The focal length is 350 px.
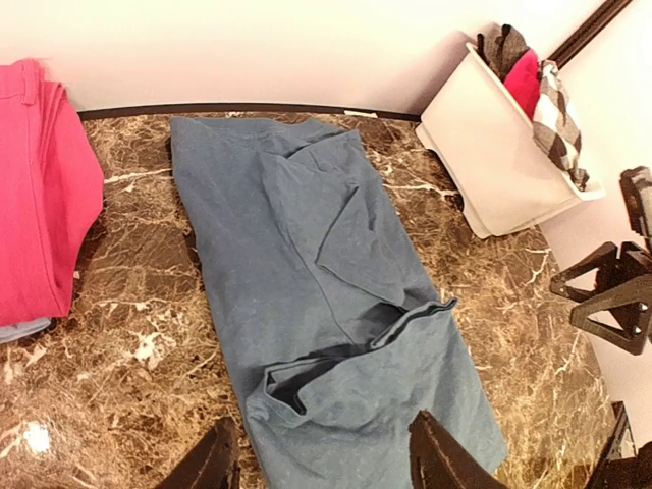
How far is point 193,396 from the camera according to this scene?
235 mm

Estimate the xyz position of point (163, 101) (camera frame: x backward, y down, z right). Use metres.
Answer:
(-0.354, -0.167, -0.178)

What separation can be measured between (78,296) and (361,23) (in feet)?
1.351

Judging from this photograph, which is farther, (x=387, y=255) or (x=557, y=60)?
(x=557, y=60)

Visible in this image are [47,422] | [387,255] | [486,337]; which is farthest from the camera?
[486,337]

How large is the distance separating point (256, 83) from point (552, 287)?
1.299 ft

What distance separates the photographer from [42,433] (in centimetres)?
16.9

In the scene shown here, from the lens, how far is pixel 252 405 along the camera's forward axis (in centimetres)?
22.4

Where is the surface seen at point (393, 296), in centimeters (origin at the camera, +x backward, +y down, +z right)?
(-33.4, 5.0, 7.5)

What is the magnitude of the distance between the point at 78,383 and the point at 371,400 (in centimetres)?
23.7

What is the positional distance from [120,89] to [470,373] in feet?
1.570

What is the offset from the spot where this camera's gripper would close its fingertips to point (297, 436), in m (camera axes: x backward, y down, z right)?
(-0.147, 0.091, -0.017)

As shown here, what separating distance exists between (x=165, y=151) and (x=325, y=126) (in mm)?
201

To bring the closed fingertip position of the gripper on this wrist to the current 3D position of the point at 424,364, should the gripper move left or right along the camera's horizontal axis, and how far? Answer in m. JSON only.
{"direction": "right", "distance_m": 0.104}

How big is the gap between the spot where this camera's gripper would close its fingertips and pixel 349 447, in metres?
0.192

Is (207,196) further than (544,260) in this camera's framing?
No

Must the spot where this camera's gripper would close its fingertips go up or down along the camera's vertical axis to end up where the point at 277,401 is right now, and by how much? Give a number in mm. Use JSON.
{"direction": "down", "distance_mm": 53}

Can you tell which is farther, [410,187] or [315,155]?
[410,187]

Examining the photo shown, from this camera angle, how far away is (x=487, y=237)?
497 millimetres

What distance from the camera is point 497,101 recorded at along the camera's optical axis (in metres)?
0.394

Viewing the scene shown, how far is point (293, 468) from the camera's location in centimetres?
21.9

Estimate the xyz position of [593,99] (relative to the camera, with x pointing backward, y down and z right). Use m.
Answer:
(-0.518, -0.301, 0.569)

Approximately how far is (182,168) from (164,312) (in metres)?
0.131

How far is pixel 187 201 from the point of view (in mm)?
287

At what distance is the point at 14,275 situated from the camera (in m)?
0.160

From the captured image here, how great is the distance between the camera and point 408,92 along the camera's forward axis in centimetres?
52.6

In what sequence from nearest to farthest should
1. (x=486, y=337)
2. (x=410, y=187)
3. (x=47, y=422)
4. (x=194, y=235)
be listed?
(x=47, y=422), (x=194, y=235), (x=486, y=337), (x=410, y=187)
